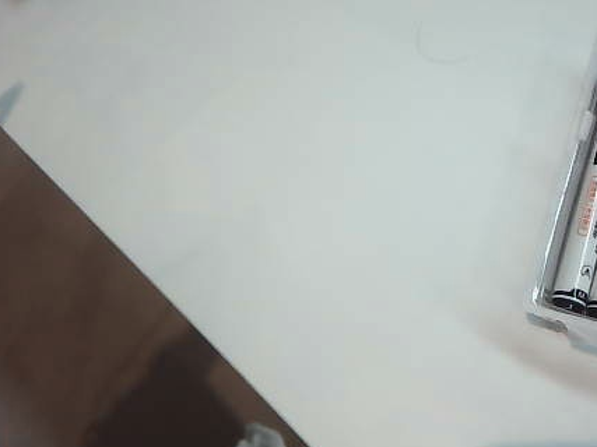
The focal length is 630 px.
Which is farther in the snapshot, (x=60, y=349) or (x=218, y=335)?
(x=60, y=349)

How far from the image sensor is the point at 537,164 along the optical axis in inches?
13.99

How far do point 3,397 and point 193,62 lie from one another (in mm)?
854

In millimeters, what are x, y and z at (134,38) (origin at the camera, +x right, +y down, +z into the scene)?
(-126, -143, 493)

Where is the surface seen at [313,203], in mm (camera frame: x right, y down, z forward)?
(9, -12, 387)

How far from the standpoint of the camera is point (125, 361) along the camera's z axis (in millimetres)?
1047

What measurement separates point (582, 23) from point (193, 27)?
0.883 feet

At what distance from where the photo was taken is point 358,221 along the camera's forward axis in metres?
0.374

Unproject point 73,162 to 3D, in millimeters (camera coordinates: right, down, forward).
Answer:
(-161, -44, 459)

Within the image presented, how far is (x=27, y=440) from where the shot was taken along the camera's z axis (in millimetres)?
1040

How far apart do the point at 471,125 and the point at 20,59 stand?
0.368m

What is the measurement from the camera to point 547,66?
0.378 m

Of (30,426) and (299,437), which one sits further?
(30,426)

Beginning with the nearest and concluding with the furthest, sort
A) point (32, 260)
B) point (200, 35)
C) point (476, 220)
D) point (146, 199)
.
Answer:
point (476, 220) < point (146, 199) < point (200, 35) < point (32, 260)

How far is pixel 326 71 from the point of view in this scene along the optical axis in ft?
1.396

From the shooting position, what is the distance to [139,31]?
495 mm

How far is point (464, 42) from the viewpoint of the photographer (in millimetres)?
402

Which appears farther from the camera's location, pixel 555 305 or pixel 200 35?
pixel 200 35

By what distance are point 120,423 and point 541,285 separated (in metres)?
0.836

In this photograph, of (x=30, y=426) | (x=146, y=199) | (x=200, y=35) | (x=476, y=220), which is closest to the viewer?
(x=476, y=220)

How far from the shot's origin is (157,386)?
1.013m

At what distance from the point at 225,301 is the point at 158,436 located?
68.3cm

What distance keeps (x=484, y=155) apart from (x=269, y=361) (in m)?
0.170
